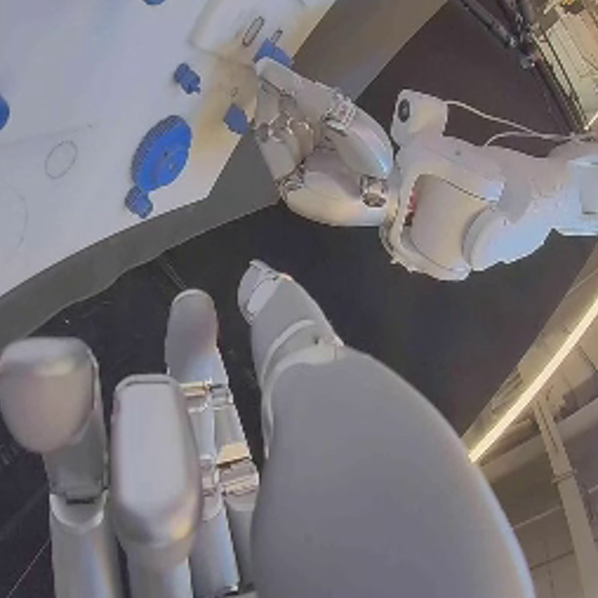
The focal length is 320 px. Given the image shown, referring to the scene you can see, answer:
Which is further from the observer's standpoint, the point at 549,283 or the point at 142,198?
the point at 549,283

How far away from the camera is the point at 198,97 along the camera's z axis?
0.264m

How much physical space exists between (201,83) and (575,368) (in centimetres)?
384.5

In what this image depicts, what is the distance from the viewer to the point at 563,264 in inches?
47.92

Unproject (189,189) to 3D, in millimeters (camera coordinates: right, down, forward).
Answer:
(-133, -113, 382)

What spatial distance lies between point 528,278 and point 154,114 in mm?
1484

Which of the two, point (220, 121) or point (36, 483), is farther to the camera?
point (36, 483)

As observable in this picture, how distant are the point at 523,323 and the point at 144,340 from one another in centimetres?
146.9

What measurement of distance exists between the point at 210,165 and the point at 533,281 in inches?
55.40

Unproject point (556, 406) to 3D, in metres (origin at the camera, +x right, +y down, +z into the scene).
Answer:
(2.697, 0.723, 2.583)

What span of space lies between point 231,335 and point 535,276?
129.5 centimetres

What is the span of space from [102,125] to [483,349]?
139.9cm

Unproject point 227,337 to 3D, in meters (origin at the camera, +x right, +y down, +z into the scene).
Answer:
(-0.208, 0.087, 0.909)

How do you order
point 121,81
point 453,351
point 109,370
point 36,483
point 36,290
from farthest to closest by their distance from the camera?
1. point 453,351
2. point 109,370
3. point 36,483
4. point 36,290
5. point 121,81

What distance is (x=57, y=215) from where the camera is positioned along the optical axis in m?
0.199

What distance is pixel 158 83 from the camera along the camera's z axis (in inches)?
8.25

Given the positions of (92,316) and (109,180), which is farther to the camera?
(92,316)

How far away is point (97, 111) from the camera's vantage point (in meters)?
0.175

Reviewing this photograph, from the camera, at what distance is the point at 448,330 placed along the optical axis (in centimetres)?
120.8

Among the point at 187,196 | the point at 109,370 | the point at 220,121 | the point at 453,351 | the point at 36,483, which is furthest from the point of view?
the point at 453,351

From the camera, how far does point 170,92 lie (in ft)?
0.750

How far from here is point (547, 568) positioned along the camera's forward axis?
1.689 meters

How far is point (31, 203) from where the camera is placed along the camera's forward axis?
0.167 m
